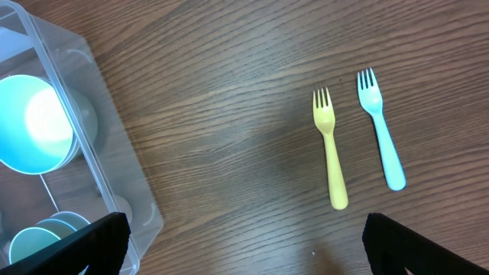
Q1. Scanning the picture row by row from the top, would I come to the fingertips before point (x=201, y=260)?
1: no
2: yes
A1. 2

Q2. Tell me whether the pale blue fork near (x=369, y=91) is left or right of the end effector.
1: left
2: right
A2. 2

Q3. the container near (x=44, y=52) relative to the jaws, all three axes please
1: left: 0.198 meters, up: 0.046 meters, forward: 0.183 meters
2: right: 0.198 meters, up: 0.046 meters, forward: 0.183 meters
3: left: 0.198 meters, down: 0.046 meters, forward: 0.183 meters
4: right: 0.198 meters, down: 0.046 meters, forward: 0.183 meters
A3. 1

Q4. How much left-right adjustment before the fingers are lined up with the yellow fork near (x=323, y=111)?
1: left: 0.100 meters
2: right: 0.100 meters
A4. 2

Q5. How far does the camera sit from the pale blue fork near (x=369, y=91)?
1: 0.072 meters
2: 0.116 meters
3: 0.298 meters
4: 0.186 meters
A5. 3

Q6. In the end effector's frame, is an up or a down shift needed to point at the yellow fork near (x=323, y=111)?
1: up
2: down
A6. 2

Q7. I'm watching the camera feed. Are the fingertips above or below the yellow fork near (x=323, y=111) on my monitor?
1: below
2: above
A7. 1

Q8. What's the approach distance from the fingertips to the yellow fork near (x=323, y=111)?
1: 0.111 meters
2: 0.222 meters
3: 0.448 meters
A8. 2

